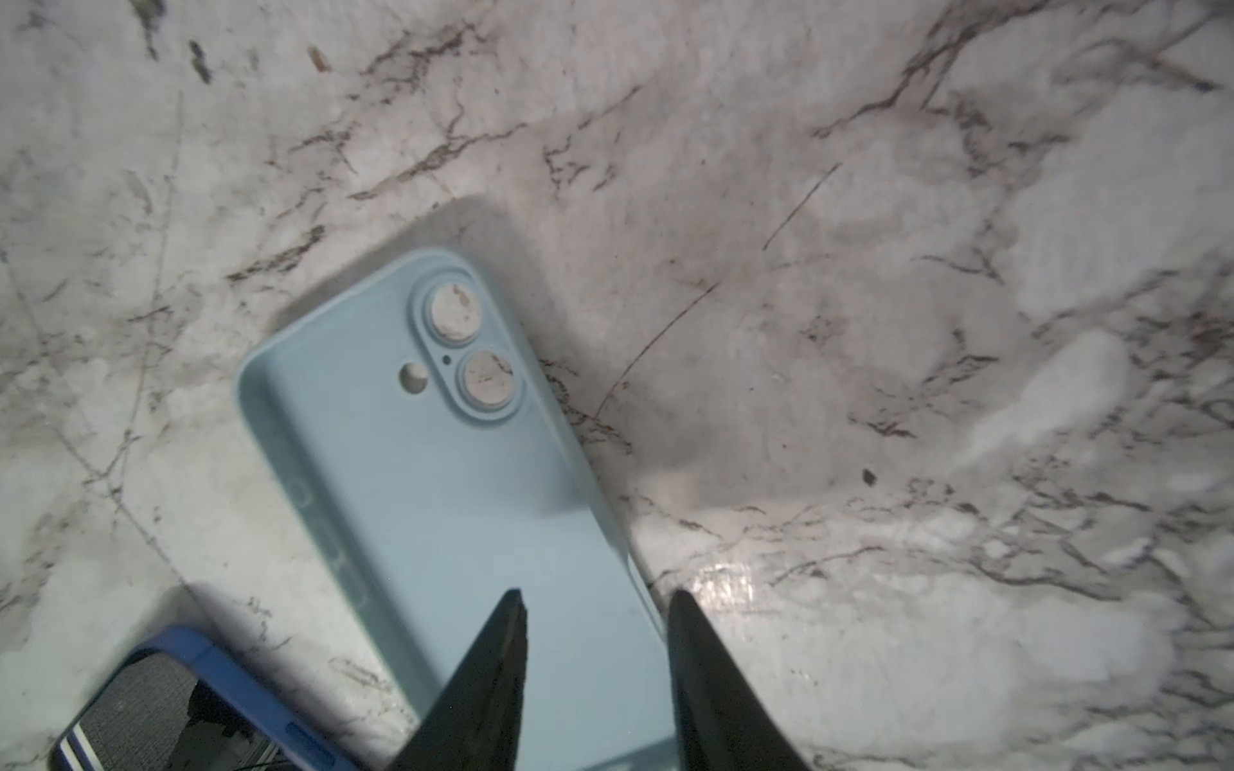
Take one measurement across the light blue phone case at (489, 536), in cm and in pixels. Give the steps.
Physical span: about 8.0 cm
Edges: (355, 610), (594, 479)
Span in the image = sqrt((594 - 355)^2 + (610 - 479)^2) = 273 px
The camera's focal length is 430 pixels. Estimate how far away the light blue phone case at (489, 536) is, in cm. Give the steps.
Depth = focal length * physical span / span in the image = 430 * 8.0 / 273 = 12.6 cm
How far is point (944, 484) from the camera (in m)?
0.109
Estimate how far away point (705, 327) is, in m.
0.107
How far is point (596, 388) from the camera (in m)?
0.111
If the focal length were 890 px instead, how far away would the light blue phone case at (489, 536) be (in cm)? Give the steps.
Depth = focal length * physical span / span in the image = 890 * 8.0 / 273 = 26.1 cm
